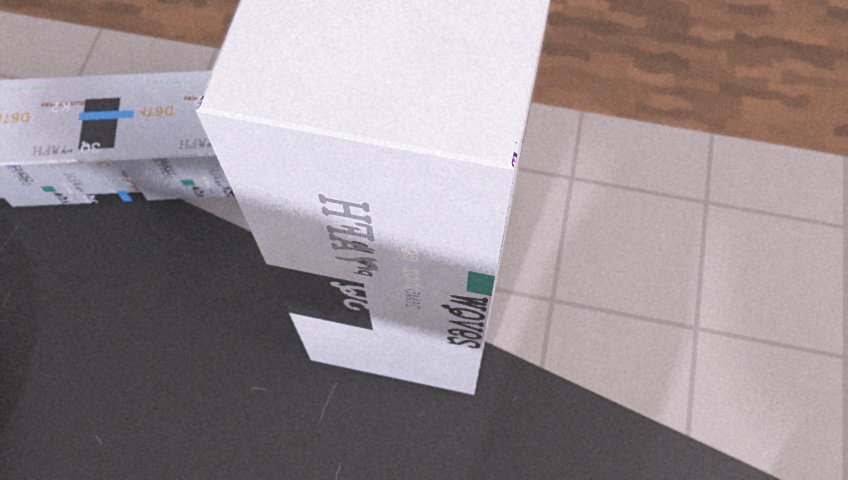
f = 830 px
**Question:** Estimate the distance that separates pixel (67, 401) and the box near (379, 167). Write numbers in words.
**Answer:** Twenty-one centimetres.

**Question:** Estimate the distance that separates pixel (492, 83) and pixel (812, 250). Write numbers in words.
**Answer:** Twenty-three centimetres.

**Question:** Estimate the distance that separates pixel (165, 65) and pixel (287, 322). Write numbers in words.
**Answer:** Fourteen centimetres.

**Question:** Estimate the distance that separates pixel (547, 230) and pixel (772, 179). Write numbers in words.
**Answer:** Ten centimetres.

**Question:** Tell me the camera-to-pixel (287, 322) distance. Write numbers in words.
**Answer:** Thirty-three centimetres.

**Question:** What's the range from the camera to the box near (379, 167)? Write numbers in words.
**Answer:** Seventeen centimetres.

